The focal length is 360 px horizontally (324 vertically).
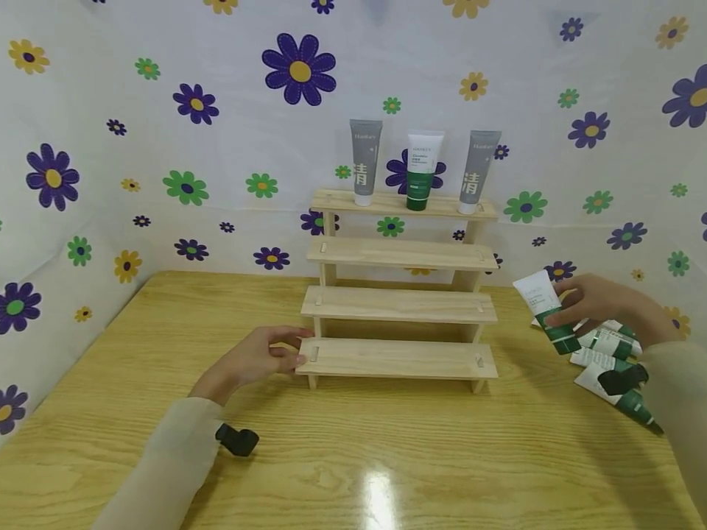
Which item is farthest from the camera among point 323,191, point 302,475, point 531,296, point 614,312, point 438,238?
point 438,238

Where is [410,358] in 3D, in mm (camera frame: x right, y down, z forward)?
(87, 157, 543)

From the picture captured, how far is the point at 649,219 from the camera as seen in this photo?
24.12 inches

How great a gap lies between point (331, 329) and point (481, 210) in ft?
1.13

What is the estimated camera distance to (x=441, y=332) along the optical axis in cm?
63.9

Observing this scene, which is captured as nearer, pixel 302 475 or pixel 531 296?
pixel 302 475

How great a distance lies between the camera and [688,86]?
466 millimetres

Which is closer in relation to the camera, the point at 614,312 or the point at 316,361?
the point at 614,312

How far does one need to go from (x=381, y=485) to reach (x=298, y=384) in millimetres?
199

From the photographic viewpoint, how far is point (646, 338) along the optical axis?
1.234 feet

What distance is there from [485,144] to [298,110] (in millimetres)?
276

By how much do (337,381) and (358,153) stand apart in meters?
0.38

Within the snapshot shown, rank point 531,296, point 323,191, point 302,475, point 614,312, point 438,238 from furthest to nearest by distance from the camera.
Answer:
1. point 438,238
2. point 323,191
3. point 531,296
4. point 302,475
5. point 614,312

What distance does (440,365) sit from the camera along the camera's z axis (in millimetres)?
530

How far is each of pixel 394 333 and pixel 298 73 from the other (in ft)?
1.54

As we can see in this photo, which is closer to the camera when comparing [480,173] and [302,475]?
[302,475]

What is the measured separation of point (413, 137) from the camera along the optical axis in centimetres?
49.9

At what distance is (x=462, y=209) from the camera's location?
0.56m

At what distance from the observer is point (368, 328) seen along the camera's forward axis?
2.119ft

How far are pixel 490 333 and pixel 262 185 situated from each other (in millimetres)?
497

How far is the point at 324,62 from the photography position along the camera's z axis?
19.51 inches

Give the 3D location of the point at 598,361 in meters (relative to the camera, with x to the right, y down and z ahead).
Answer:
(0.408, 0.179, 0.562)

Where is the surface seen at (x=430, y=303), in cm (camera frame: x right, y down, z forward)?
(12.1, 6.7, 55.7)
